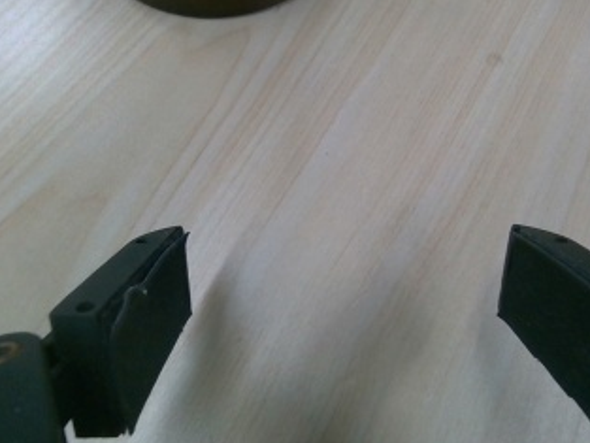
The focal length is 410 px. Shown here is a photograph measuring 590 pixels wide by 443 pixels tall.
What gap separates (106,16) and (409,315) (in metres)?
0.15

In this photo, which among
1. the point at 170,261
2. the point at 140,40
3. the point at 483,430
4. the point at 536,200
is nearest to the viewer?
the point at 170,261

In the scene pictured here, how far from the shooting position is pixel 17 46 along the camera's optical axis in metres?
0.15

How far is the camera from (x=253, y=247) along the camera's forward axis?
129 millimetres

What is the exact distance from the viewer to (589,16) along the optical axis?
158 mm

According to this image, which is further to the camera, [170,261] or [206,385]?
[206,385]

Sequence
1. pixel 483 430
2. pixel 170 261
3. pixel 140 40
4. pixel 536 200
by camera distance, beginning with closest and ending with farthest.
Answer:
pixel 170 261, pixel 483 430, pixel 536 200, pixel 140 40

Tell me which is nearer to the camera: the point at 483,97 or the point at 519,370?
the point at 519,370

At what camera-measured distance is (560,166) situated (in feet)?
0.45

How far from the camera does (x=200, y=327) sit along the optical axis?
0.12 m

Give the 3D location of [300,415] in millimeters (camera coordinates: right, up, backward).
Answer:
(2, -54, -114)

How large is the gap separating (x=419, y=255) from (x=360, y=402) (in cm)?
4.7

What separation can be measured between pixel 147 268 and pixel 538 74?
0.15 m

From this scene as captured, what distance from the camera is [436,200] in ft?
0.44

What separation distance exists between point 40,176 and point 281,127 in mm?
82

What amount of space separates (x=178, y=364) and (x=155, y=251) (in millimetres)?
51

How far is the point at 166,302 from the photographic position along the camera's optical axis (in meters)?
0.08

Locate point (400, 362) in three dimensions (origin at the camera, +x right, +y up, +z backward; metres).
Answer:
(0.031, -0.041, -0.118)

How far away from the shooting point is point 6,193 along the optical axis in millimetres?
135

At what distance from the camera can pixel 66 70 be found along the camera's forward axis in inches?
5.89

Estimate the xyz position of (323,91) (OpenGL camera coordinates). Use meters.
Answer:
(0.010, 0.047, -0.147)

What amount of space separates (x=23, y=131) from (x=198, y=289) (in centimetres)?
8.4
